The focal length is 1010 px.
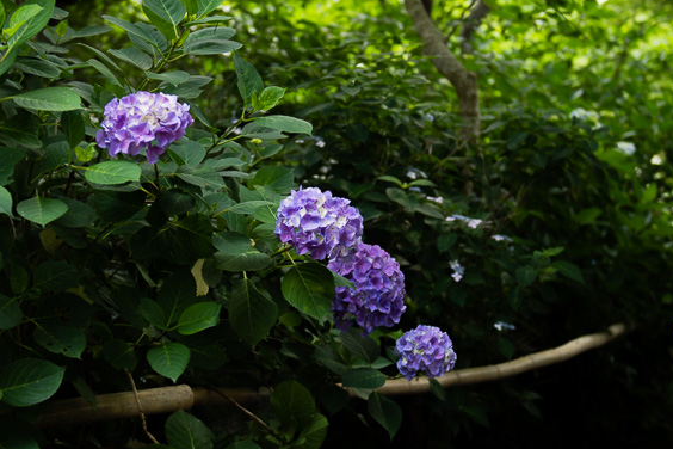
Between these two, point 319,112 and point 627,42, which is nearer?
point 319,112

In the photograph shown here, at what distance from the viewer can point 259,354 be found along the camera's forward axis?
2144 millimetres

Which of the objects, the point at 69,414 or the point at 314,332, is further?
the point at 314,332

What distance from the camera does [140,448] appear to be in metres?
1.85

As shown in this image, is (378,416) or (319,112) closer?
(378,416)

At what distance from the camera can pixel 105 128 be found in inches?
65.3

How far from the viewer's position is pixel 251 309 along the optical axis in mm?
1769

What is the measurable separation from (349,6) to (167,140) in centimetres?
379

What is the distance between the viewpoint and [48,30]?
204 cm

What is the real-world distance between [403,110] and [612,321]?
151 cm

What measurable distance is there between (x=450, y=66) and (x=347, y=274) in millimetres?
2177

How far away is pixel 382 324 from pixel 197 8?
73 cm

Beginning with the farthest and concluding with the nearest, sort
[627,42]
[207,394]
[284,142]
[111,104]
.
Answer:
1. [627,42]
2. [284,142]
3. [207,394]
4. [111,104]

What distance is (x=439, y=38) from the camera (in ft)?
13.3

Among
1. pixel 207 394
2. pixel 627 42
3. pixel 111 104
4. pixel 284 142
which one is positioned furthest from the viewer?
pixel 627 42

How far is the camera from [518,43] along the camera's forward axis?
6431 millimetres

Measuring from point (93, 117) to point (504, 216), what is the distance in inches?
79.0

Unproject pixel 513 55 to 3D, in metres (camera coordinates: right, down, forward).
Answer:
(0.84, -0.80, 4.79)

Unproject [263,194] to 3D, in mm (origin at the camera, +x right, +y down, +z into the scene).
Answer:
(-137, -57, 1863)

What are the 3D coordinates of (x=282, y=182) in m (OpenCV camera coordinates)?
(-0.11, -0.08, 1.94)

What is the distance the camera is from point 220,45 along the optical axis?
186 cm

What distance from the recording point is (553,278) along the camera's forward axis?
365 cm

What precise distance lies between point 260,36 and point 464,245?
4.79 feet
